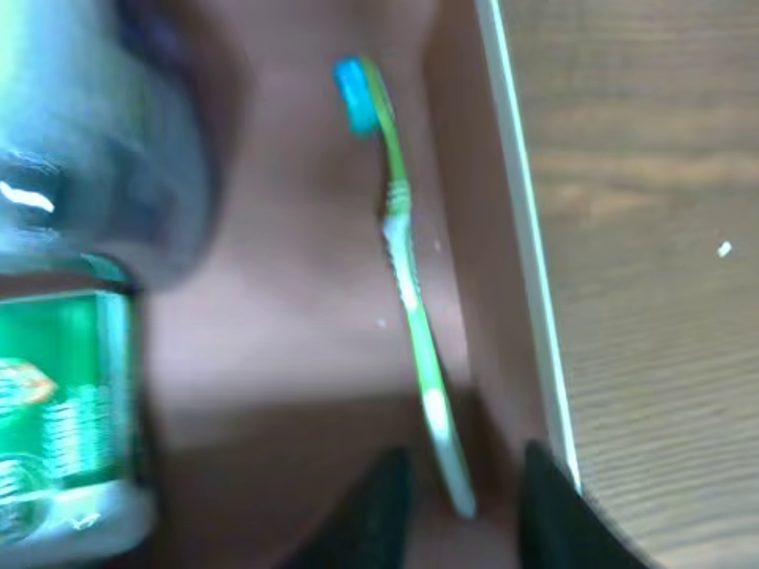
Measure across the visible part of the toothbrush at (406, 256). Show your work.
Actual span ≈ 19.6 cm
Endpoints: (354, 58), (475, 515)
Span in the image = √((475 - 354)² + (515 - 58)²) = 473 px
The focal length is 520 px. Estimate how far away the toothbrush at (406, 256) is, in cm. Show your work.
Depth = focal length · actual span / span in the image = 520 · 19.6 / 473 = 21.5 cm
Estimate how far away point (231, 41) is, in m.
0.209
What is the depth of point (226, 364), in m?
0.200
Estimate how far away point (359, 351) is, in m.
0.211
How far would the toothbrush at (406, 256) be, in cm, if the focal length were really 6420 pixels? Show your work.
Depth = focal length · actual span / span in the image = 6420 · 19.6 / 473 = 266.0 cm
